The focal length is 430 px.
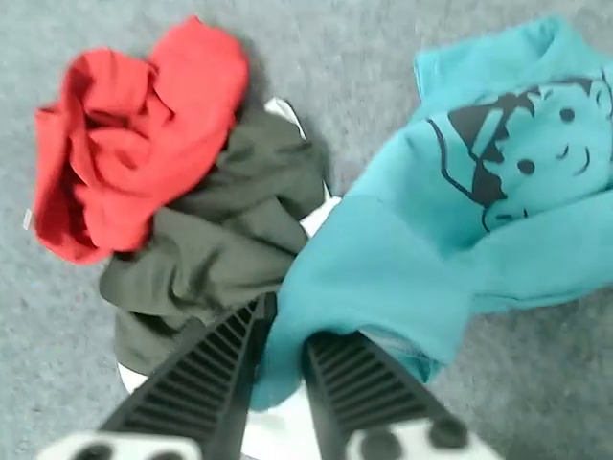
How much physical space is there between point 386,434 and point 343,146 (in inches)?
10.65

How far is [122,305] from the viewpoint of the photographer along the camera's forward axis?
26.7 cm

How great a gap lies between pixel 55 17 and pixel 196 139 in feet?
0.827

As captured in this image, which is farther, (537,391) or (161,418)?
(537,391)

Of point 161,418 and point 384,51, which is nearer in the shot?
point 161,418

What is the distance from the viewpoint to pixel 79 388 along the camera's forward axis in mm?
334

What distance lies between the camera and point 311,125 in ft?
1.102

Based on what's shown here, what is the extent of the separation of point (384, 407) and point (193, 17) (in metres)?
0.346

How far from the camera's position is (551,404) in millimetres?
264

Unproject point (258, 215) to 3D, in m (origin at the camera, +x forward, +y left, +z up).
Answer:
(0.288, 0.031, 0.011)

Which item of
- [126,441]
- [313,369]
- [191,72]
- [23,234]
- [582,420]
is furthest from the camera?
[23,234]

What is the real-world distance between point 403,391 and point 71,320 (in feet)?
1.096

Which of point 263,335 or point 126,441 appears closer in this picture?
point 126,441

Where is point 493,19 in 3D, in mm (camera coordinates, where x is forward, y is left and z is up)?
(322, -140, 157)

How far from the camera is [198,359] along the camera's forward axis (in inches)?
3.90

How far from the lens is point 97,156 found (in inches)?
12.62

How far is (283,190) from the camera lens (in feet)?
0.977

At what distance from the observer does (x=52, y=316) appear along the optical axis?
1.156 feet

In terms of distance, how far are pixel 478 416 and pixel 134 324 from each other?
224 mm

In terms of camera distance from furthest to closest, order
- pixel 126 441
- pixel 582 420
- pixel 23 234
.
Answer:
pixel 23 234 > pixel 582 420 > pixel 126 441

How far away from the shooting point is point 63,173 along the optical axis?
32.4 cm

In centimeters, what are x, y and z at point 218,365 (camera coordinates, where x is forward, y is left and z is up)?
(9.8, 2.0, -3.1)

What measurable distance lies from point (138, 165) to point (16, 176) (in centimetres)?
15.3
